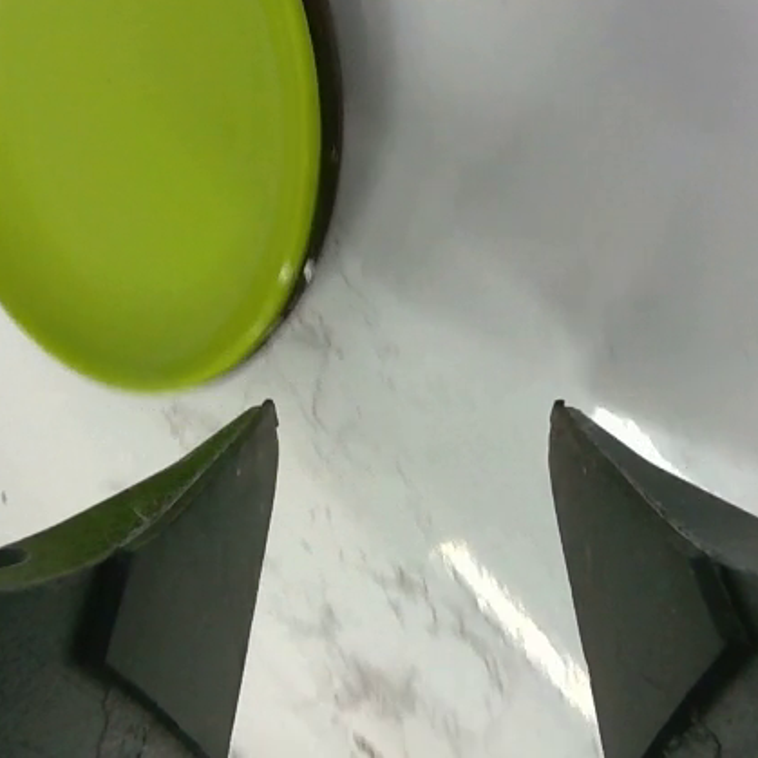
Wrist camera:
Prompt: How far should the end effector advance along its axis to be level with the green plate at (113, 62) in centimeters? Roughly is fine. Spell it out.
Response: Ten centimetres

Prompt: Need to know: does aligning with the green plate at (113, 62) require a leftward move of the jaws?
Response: Yes

